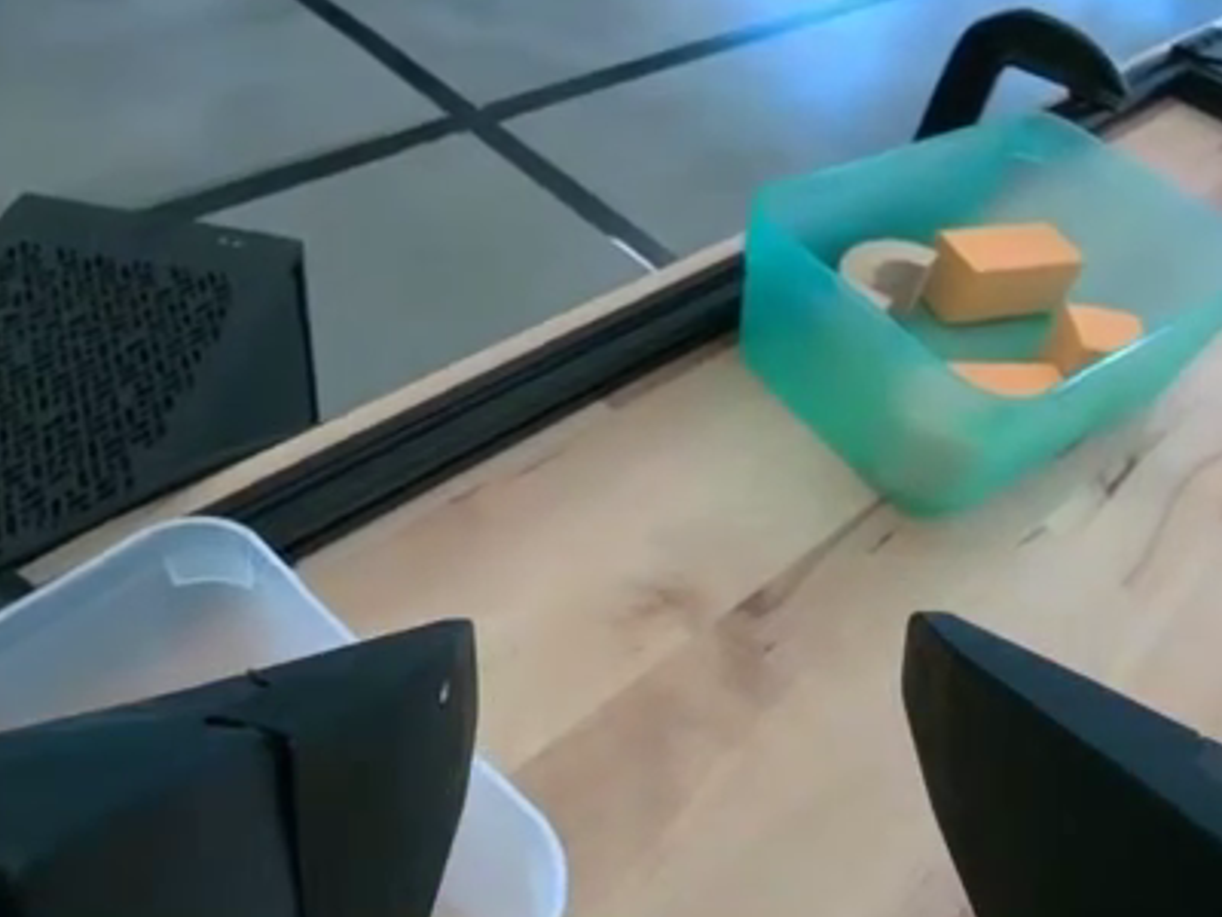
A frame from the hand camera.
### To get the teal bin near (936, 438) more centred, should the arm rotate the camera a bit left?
No.

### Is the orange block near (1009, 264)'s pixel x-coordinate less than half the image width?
No.

